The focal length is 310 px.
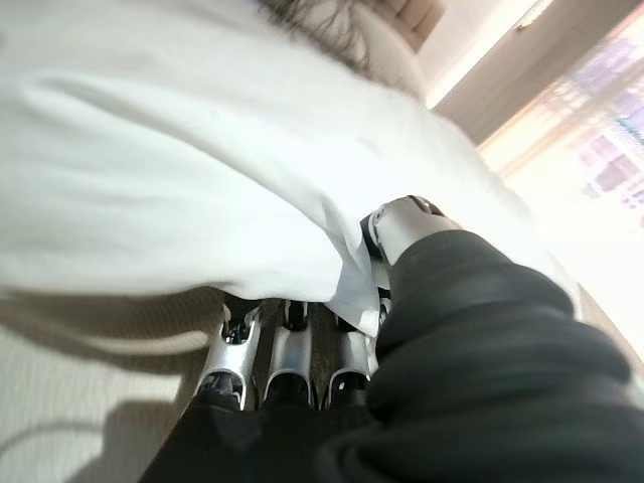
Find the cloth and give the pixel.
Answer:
(202,202)

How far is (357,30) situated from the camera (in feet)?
4.179

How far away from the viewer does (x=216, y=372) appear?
84 mm
